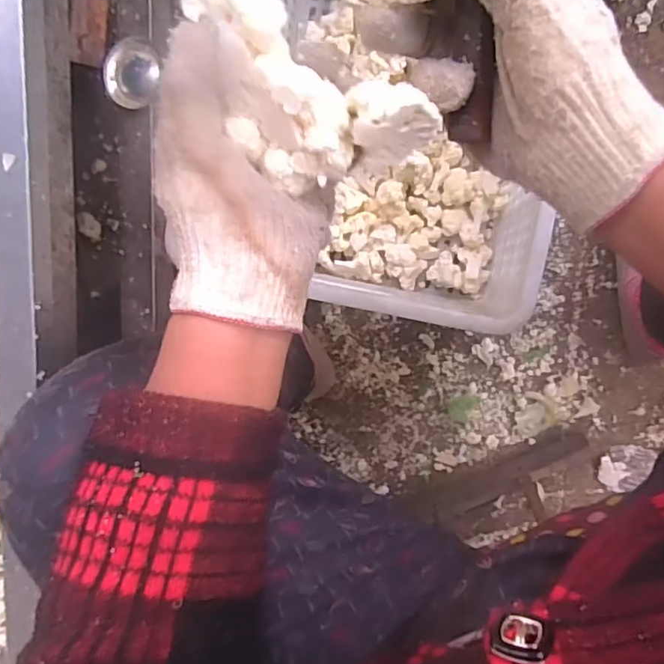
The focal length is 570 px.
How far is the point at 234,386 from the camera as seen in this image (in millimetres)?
286

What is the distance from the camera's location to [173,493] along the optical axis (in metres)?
0.273

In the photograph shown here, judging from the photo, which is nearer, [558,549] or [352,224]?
[558,549]

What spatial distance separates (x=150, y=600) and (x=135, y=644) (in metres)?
0.018

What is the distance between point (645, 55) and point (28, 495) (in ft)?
2.639

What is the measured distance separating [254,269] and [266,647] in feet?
0.735

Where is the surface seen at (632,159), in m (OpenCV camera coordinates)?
(0.132, -0.076, 0.239)

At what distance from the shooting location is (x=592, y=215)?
0.263 metres

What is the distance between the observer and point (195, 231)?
274 millimetres

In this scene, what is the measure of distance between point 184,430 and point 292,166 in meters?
0.142

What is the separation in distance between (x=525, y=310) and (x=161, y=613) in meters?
0.377

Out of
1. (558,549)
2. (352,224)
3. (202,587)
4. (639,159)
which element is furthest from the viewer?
(352,224)

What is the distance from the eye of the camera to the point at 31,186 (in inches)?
15.24

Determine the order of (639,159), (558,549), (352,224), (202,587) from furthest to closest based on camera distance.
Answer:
(352,224), (558,549), (202,587), (639,159)

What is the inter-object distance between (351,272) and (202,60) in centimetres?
48.7

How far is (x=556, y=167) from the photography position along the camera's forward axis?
0.259 m

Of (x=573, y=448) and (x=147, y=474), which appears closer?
(x=147, y=474)

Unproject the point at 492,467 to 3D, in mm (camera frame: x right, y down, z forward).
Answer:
(226, 189, 778)

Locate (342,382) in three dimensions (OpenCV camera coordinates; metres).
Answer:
(0.017, 0.072, 0.807)

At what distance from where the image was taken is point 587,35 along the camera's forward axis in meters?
0.234

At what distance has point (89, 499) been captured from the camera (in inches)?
11.23

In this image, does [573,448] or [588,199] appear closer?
[588,199]

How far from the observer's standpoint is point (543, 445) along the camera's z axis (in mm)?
761
